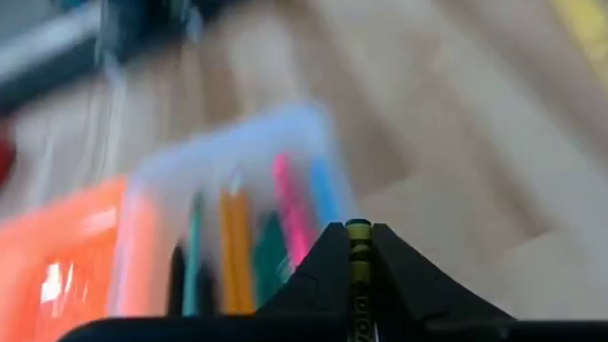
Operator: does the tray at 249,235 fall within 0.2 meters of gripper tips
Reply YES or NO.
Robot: YES
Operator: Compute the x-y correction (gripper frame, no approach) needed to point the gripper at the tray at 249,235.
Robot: left by 0.061 meters, down by 0.053 meters
